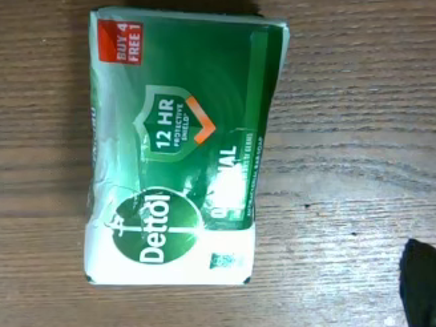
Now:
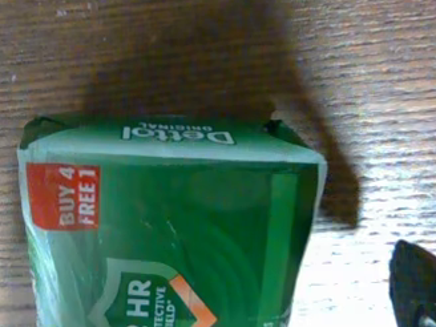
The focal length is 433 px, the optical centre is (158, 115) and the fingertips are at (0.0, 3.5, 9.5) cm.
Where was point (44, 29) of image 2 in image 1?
out of view
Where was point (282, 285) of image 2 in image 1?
[259, 108]
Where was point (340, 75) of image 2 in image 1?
out of view
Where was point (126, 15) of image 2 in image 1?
out of view
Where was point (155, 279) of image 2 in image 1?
[176, 98]
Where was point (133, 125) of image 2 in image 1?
[162, 10]
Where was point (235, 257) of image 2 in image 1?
[229, 86]
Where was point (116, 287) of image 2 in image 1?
[151, 104]
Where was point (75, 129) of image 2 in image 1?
[125, 7]
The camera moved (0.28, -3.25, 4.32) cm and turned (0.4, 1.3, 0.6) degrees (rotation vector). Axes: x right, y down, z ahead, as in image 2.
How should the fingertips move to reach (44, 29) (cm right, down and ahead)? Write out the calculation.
In image 1: out of view, so can't triangulate
Depth by eye ≈ 9.4 cm
Right of the camera = (x − centre x) × depth ÷ focal length = (44 − 158) × 9.4 ÷ 433 = -2.5 cm
Down from the camera = (y − centre y) × depth ÷ focal length = (29 − 115) × 9.4 ÷ 433 = -1.9 cm
Offset = (right, down, depth) − fingertips = (-2.5, -1.9, 9.4) − (0.0, 3.5, 9.5) = (-2.5, -5.4, -0.1) cm
Between the fingers? no
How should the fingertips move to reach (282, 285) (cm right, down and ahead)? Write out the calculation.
In image 1: (259, 108)
Lens distortion: small
Corrected for the turn = (259, 108) rotated by (-0.4, -1.3, -0.6) degrees = (249, 110)
Shift in y = 110 − 285 = -175 px
Pixels from centre = 110 − 115 = -5 px
Depth = (focal length × move down − pixels from centre × move ahead) ÷ shift = (433 × (-3.25) − (-5) × 4.32) ÷ (-175) = (-1407.25 − (-21.6)) ÷ (-175) = -1385.65 ÷ (-175) = 7.9 cm
Right of the camera = (x − centre x) × depth ÷ focal length = (282 − 158) × 7.9 ÷ 433 = 2.3 cm
Down from the camera = (y − centre y) × depth ÷ focal length = (285 − 115) × 7.9 ÷ 433 = 3.1 cm
Offset = (right, down, depth) − fingertips = (2.3, 3.1, 7.9) − (0.0, 3.5, 9.5) = (2.3, -0.4, -1.6) cm
Between the fingers? maybe
